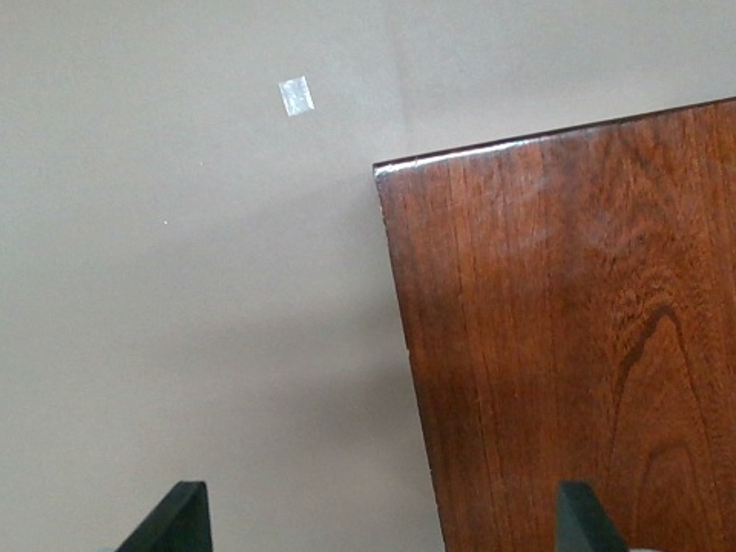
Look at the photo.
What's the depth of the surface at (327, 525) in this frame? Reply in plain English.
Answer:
Depth: 59.9 cm.
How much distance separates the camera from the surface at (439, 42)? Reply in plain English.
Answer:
52.5 cm or so.
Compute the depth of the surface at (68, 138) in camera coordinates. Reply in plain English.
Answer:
54.3 cm or so.
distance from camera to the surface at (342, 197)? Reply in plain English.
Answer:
54.7 cm.
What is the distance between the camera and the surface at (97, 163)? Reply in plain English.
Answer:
Maybe 54.6 cm.
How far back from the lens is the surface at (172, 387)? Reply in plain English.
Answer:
The surface at (172, 387) sits about 57.9 cm away.
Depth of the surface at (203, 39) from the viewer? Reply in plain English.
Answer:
Roughly 52.8 cm.
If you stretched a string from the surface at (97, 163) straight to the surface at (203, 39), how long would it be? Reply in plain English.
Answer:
Best guess: 14.6 cm.
